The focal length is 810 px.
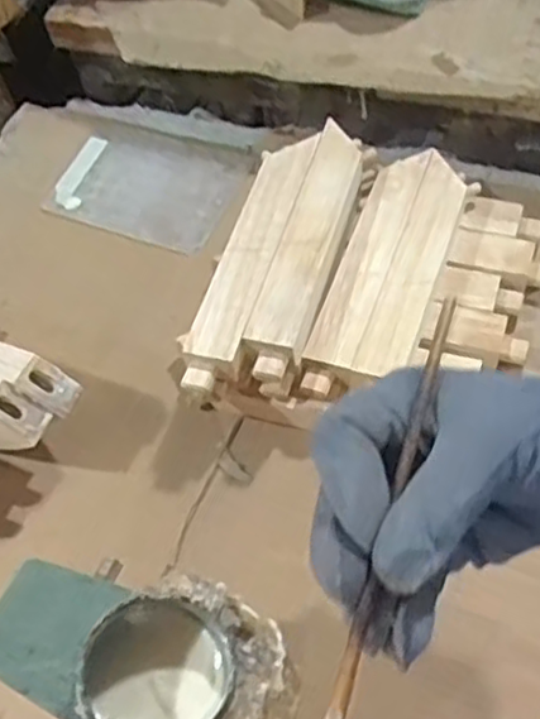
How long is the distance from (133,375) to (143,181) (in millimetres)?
260

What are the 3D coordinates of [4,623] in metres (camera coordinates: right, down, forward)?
(-0.150, 0.150, 0.459)

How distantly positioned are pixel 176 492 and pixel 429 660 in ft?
0.80

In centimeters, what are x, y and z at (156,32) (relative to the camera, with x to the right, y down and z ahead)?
(-12.6, -36.7, 94.4)

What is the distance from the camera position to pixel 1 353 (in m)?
0.67

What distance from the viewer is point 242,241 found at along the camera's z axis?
724 millimetres

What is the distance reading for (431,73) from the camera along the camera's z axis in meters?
0.81

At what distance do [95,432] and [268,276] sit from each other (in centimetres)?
21.1

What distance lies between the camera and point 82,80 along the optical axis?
104.8 centimetres

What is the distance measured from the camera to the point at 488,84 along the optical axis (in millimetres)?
799

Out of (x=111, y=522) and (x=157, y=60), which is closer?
(x=111, y=522)

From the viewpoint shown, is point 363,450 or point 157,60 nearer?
point 363,450

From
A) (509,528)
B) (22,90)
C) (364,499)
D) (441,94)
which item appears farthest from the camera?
(22,90)

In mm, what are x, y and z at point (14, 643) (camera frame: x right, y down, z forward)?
(-143, 160, 455)

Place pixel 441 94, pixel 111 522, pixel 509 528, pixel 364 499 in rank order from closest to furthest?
pixel 364 499, pixel 509 528, pixel 111 522, pixel 441 94

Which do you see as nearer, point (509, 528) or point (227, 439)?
point (509, 528)

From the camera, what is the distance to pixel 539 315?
745 mm

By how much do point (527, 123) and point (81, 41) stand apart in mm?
521

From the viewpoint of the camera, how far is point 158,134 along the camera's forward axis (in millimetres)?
975

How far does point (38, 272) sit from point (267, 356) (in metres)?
0.33

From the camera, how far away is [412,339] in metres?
0.69

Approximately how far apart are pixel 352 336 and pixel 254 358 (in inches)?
3.32

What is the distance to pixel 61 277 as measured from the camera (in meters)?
0.86
